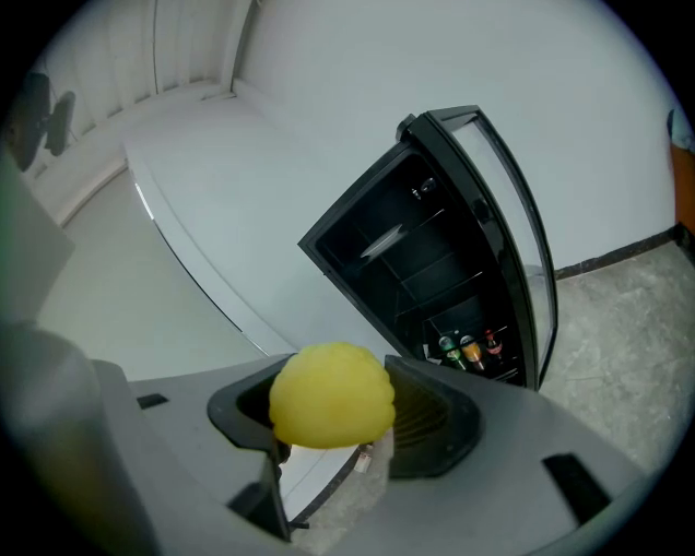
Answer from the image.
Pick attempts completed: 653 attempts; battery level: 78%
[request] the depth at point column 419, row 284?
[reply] Approx. 698 millimetres
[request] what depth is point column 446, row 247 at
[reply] Approx. 590 millimetres
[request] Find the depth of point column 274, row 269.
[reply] Approx. 755 millimetres
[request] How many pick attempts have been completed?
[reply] 653 pick attempts have been completed.
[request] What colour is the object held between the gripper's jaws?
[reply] Yellow
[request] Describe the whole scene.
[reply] A gripper is holding a rounded, bumpy object in a plain room with pale walls and a grey floor. Beyond it is a black fridge with its glass door open and some drinks on its lowest shelf.
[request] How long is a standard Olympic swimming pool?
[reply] 50 metres
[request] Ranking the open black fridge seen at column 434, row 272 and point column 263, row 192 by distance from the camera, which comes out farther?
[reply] Point column 263, row 192
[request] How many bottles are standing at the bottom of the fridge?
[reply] There are three bottles at the bottom of the fridge.
